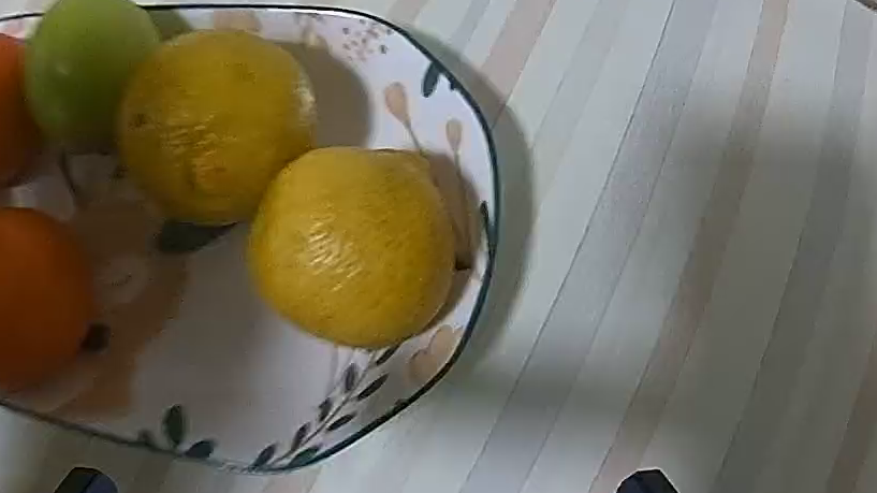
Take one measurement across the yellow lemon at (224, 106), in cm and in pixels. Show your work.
Real span ≈ 5.8 cm
Edges: (148, 193), (278, 46)
Span in pixels = √((278 − 148)² + (193 − 46)²) = 196 px
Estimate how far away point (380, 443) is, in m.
0.22
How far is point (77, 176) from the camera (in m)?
0.25
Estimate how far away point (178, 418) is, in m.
0.21
